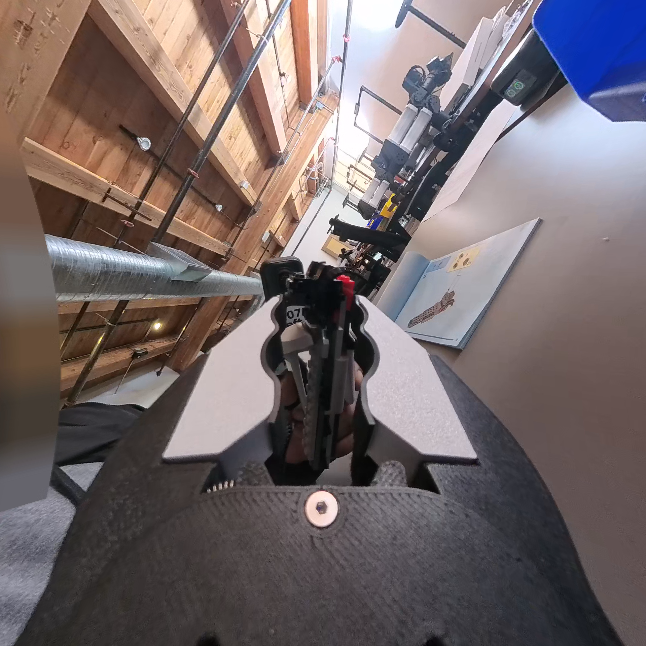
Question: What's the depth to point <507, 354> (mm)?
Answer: Around 176 mm.

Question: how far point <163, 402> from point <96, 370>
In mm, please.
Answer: It comes to 5044 mm.

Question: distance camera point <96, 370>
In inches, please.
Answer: It's 153.5 in away.

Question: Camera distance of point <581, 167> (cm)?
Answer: I'd say 21.1 cm.

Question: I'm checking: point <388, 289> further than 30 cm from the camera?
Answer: Yes.

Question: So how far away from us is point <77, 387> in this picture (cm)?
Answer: Looks like 343.8 cm.

